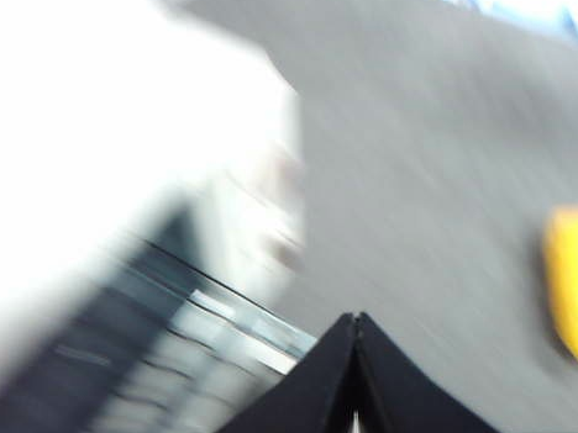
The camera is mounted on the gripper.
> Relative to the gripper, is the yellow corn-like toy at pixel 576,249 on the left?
no
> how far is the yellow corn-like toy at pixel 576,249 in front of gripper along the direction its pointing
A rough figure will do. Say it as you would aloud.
thirty-five centimetres
